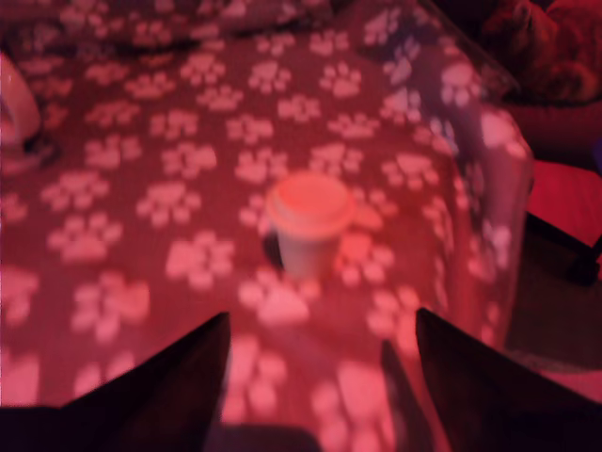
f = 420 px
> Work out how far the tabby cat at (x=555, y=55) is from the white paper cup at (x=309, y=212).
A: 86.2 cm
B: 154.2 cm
A
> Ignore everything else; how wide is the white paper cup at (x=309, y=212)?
3.2 cm
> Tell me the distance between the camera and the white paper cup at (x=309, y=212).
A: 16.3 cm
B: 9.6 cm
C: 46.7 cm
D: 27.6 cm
A
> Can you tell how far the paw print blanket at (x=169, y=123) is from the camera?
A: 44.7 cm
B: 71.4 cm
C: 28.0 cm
C
